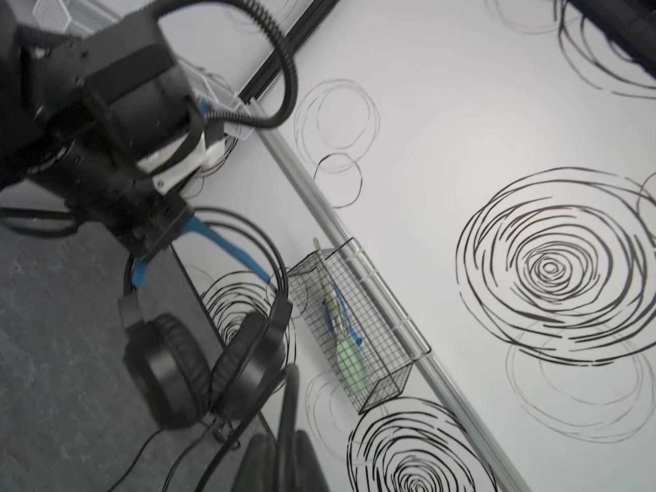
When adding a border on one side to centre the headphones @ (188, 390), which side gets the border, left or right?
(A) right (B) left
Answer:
(B)
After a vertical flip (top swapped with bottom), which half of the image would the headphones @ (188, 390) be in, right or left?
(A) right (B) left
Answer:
(B)
